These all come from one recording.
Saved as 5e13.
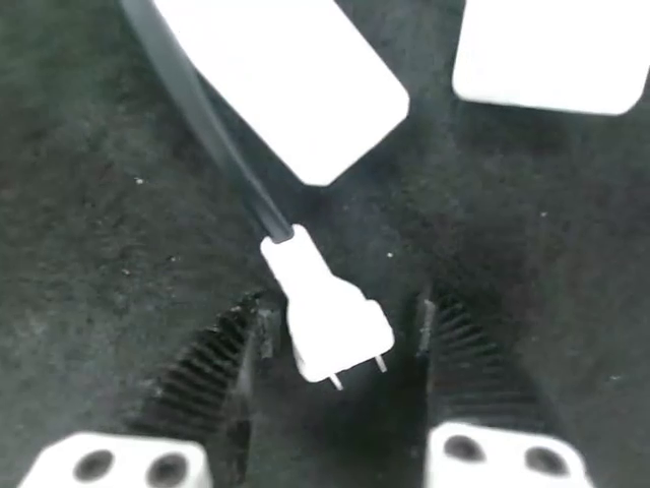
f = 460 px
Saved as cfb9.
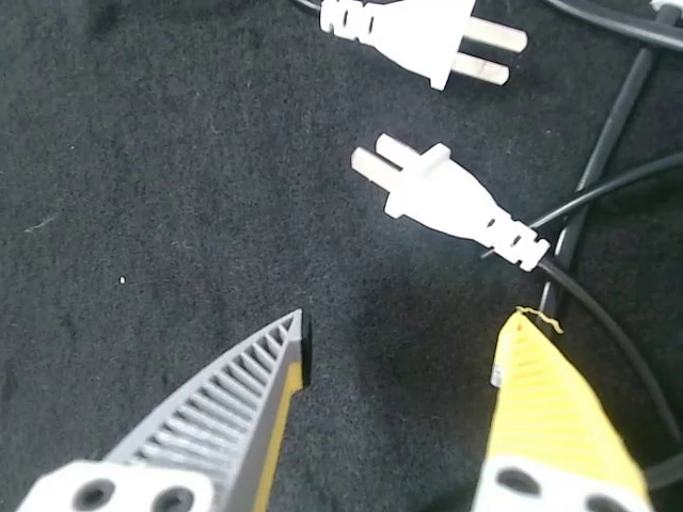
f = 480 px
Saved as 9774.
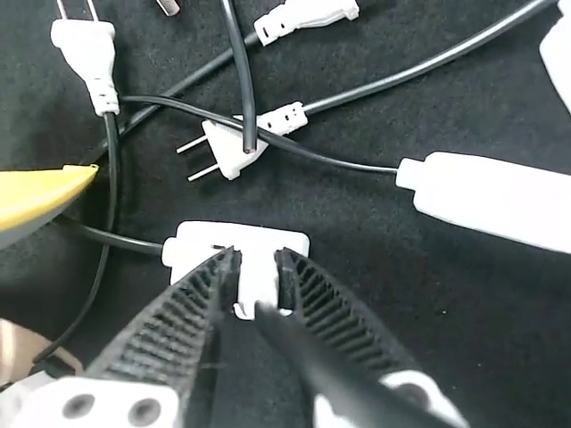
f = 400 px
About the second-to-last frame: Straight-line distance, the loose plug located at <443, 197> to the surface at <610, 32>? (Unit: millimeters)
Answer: 64 mm
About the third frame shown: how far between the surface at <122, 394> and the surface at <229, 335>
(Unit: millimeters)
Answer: 94 mm
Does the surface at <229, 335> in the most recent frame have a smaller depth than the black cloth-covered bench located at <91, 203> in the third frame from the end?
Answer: No
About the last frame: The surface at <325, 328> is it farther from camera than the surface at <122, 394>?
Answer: Yes
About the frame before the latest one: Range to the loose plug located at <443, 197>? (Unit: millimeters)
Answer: 121 mm
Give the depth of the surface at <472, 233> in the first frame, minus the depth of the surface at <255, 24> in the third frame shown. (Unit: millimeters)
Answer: -46 mm
